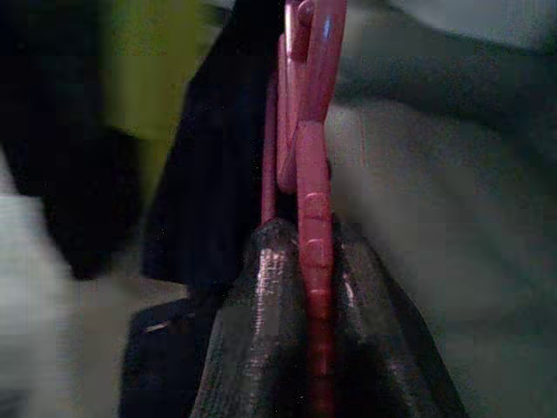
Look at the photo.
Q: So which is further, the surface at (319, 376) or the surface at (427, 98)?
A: The surface at (427, 98), I'd say.
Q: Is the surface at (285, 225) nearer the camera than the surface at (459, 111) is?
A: yes
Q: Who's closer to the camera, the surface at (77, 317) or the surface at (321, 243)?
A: It's the surface at (321, 243).
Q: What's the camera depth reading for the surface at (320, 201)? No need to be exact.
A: About 72 mm.
